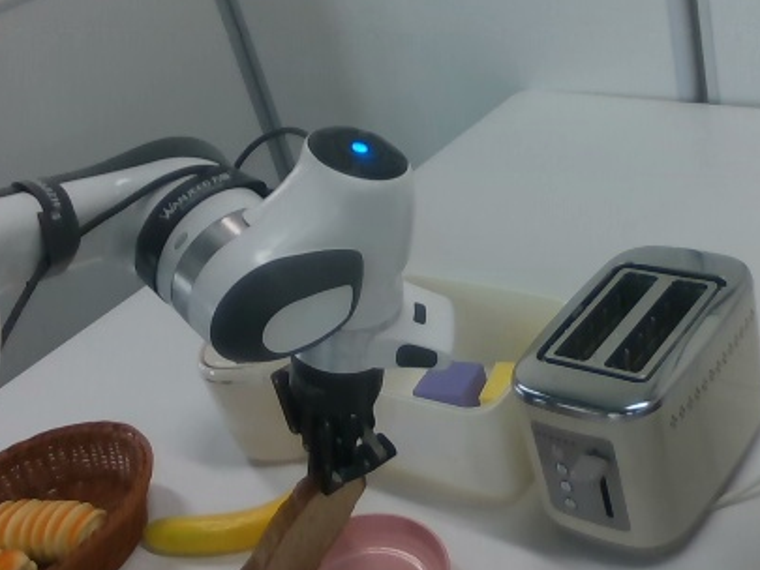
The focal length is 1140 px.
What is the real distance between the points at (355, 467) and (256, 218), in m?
0.275
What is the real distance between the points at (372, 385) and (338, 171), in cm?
21.2
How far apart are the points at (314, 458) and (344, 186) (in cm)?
32.6
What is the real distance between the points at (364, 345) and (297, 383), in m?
0.083
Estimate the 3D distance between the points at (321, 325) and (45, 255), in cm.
17.9
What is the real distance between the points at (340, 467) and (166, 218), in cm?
30.2
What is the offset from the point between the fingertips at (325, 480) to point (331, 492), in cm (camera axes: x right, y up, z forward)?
0.7, -0.7, -1.5
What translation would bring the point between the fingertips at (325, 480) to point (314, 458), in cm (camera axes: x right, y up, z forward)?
-0.6, 2.3, -2.4
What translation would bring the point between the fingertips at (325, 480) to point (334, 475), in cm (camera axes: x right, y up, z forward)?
1.3, 1.0, -3.3
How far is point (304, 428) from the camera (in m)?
0.953
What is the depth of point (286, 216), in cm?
73.2
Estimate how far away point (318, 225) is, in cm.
73.6
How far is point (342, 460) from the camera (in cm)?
96.0
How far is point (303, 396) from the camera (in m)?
0.888
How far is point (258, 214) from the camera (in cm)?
73.4
